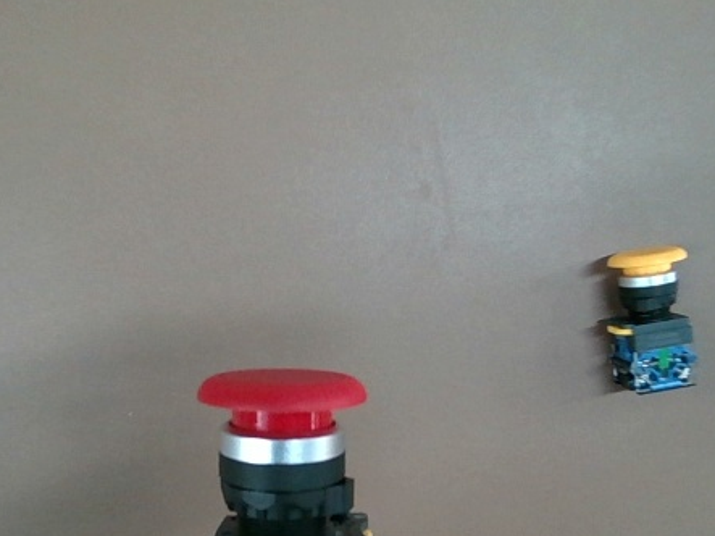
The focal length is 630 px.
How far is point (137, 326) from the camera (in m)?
0.359
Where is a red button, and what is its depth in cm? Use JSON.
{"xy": [275, 401], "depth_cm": 13.6}
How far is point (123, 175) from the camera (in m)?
0.346
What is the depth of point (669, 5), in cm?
33.9
